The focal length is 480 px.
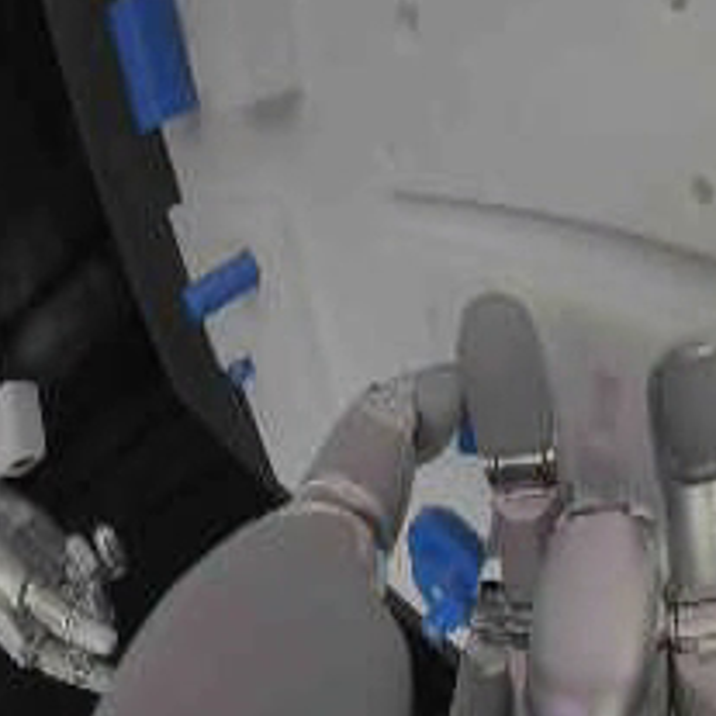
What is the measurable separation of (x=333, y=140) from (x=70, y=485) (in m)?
1.400

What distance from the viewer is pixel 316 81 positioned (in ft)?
0.561

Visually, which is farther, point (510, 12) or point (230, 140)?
point (230, 140)

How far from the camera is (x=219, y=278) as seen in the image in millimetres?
232

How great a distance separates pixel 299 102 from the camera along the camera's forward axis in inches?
7.25

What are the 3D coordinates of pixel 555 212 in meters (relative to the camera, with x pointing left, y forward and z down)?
(-0.048, 0.114, -0.031)

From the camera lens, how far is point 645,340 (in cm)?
10.5

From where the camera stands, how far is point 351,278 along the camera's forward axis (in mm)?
204

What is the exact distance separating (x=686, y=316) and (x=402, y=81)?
0.094 metres

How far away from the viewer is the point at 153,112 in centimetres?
23.8

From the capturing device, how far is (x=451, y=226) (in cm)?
14.8

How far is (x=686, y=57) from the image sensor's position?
0.075 metres

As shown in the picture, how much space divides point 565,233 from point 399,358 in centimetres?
9.1

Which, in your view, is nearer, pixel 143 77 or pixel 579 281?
pixel 579 281

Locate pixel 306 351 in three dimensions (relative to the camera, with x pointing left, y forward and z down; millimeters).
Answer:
(26, 248, -3)

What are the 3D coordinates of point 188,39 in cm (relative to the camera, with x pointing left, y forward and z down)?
(9.1, 23.6, -13.9)

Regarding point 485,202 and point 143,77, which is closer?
point 485,202

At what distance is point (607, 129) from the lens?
0.311 ft

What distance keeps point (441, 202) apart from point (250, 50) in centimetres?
8.5

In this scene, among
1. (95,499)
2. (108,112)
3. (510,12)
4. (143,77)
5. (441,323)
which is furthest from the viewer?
(95,499)

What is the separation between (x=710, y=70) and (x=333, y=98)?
12.2 cm

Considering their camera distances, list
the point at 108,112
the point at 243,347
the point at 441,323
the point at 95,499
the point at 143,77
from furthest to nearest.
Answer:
the point at 95,499, the point at 108,112, the point at 243,347, the point at 143,77, the point at 441,323
